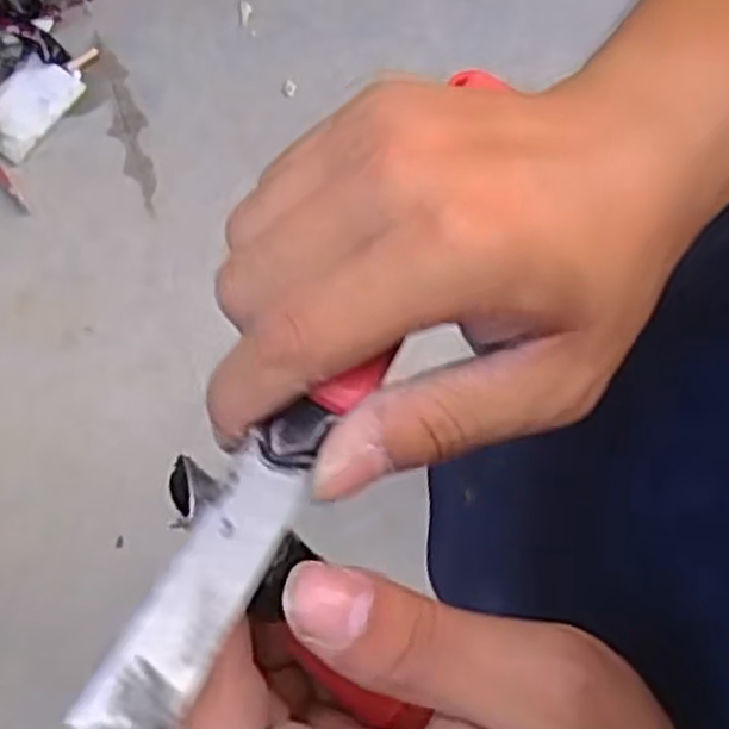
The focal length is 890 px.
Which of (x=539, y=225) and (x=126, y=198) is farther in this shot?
(x=126, y=198)

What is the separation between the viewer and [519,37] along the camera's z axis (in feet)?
5.460

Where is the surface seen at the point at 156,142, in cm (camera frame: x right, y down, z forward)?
(-37.2, -40.2, 159.8)

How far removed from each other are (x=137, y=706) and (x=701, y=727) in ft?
0.516

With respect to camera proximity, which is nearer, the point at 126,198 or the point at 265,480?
the point at 265,480

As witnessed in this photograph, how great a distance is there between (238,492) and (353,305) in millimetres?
51

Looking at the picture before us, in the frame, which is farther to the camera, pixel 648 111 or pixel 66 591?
pixel 66 591

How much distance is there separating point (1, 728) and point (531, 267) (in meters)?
1.513

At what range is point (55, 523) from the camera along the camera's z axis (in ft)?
4.998

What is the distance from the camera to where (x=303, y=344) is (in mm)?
203

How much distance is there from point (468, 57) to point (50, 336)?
3.002ft

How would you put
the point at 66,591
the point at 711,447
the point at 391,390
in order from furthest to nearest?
1. the point at 66,591
2. the point at 711,447
3. the point at 391,390

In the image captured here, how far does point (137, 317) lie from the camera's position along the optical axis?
1554 millimetres

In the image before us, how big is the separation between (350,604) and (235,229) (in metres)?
0.098

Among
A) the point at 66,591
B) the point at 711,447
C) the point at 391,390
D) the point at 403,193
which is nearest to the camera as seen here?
the point at 403,193

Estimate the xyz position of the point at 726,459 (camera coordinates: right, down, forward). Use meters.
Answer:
(0.105, 0.027, 0.257)

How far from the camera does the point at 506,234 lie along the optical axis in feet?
0.654

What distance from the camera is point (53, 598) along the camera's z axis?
1504mm

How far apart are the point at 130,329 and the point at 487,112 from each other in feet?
4.580

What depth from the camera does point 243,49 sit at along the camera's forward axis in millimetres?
1596

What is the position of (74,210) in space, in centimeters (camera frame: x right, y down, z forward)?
(-50.8, -27.6, 159.6)

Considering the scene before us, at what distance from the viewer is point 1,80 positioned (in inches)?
64.13

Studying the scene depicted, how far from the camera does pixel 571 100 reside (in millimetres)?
240
